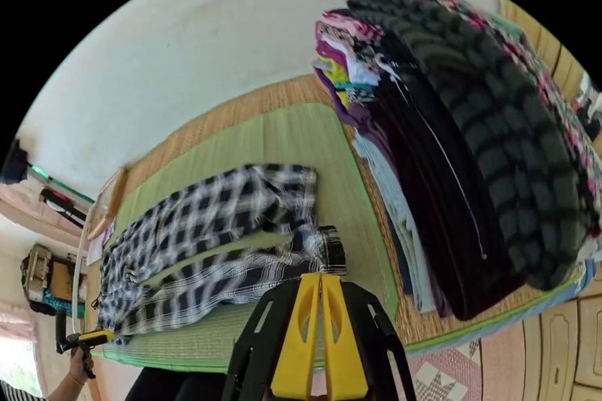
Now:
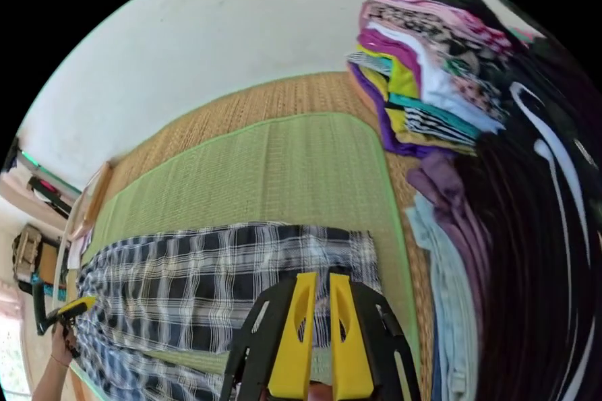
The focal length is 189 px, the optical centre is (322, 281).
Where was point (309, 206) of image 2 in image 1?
[294, 156]
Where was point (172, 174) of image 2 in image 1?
[193, 160]
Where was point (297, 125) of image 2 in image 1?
[282, 114]
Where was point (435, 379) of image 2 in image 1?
[394, 235]
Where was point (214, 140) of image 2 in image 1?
[223, 133]
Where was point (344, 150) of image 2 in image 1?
[313, 124]
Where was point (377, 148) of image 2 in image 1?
[336, 120]
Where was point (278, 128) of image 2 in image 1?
[269, 118]
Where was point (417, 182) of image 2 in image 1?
[347, 120]
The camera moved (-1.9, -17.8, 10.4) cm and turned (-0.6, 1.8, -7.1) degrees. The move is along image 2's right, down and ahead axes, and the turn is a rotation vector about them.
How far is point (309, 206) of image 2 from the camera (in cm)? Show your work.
In image 1: (294, 156)
Lens distortion: too large to triangulate
Depth by eye ≈ 24.7 cm
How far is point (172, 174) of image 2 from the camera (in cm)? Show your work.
In image 1: (193, 160)
Lens distortion: too large to triangulate
Depth by eye ≈ 30.6 cm
